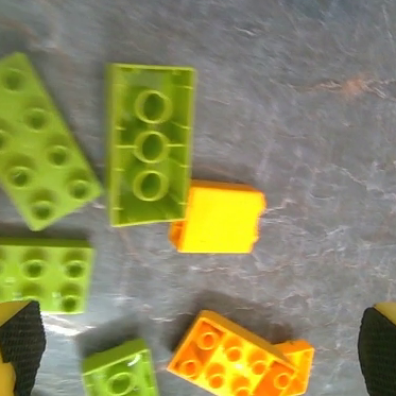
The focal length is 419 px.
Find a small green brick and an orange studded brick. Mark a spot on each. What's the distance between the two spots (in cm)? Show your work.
Small green brick: at (122, 383), depth ≈ 20.3 cm
Orange studded brick: at (236, 363), depth ≈ 21.0 cm
Difference across the image ≈ 5.7 cm
Depth difference = 21.0 − 20.3 = 0.7 cm
Distance = √(difference across the image² + depth difference²) = √(5.7² + 0.7²) = 5.7 cm
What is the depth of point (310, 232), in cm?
24.0
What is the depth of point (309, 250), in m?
0.244
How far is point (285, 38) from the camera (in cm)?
20.3
